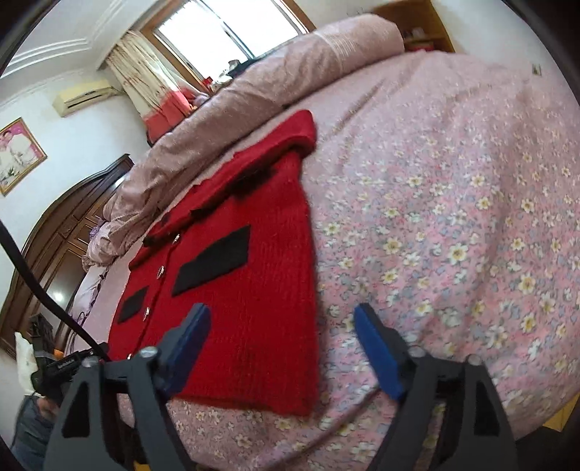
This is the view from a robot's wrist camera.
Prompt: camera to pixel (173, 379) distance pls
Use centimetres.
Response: 6.2 centimetres

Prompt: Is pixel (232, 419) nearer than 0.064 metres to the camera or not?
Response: no

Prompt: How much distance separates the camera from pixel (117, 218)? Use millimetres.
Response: 700 millimetres

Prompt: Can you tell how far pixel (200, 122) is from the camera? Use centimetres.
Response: 52.9 centimetres

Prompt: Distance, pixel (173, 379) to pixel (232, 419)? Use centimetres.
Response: 8.0 centimetres

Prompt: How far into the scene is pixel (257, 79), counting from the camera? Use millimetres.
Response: 493 millimetres

